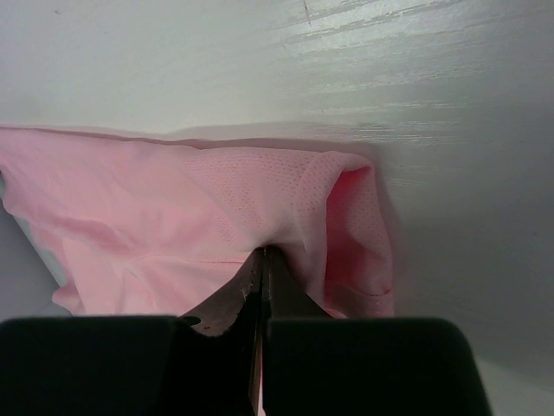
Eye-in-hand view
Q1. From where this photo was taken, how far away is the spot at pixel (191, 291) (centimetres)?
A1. 22 cm

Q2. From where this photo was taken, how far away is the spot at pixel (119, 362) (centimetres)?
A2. 3 cm

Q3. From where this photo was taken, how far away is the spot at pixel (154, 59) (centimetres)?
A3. 14 cm

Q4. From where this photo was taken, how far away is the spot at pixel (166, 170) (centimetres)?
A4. 17 cm

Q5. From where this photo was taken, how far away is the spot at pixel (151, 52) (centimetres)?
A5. 14 cm

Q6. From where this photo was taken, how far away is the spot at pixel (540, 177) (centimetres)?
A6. 8 cm

